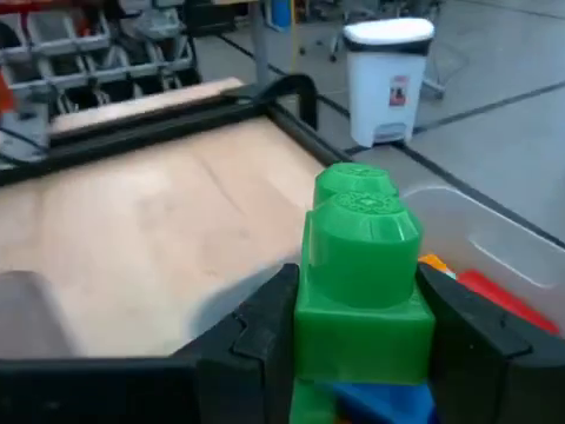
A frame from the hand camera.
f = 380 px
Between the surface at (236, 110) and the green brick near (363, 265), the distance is 19.6 in.
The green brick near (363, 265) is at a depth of 3.2 in.
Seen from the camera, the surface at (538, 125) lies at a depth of 84.4 in.
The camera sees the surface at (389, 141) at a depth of 82.2 in.
